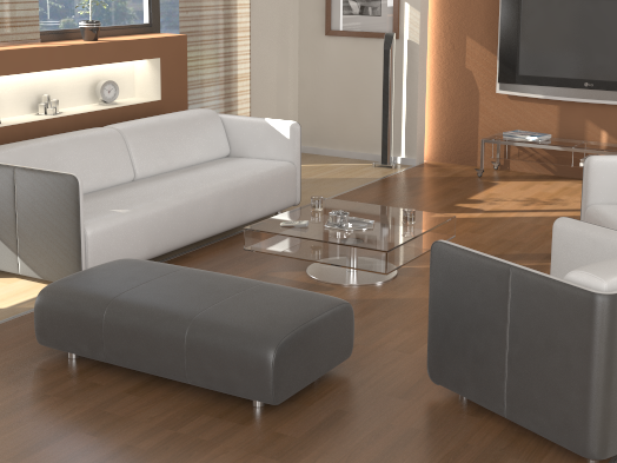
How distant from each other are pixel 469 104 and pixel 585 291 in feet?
18.5

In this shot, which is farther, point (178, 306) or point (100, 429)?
point (178, 306)

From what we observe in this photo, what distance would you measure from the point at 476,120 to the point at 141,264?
4.81 meters

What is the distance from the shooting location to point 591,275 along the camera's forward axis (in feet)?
12.1

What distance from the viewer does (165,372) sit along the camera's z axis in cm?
438

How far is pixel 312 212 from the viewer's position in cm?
621

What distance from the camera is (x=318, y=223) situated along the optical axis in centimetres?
596

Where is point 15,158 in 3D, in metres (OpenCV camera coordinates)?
(-1.65, -0.42, 5.93)

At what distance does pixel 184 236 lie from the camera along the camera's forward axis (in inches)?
248

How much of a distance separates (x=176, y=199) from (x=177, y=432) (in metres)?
2.38

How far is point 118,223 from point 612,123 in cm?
453

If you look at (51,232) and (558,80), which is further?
(558,80)

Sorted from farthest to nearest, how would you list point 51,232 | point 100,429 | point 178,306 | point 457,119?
point 457,119 → point 51,232 → point 178,306 → point 100,429

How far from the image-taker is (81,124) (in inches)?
281

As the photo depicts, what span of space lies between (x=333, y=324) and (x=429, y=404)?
52 centimetres

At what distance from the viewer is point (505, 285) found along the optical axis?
3945 millimetres

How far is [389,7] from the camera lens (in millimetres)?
8997

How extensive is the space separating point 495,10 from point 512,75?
593mm

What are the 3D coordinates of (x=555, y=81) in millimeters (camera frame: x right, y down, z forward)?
(2045, -1238, 8547)

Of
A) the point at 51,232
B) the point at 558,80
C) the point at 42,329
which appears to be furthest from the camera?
the point at 558,80

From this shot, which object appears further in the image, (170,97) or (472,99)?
(472,99)

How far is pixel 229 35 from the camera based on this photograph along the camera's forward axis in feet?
28.2

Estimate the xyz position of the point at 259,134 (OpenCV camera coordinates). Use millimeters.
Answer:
(-348, -690, 7433)
